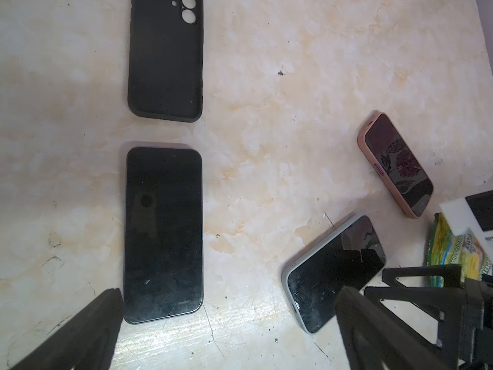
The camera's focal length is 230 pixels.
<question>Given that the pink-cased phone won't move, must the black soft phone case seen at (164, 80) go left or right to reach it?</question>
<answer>right</answer>
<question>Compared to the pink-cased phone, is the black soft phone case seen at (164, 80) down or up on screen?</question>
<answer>up</answer>
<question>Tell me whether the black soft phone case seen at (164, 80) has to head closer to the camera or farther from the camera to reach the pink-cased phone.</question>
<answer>farther</answer>
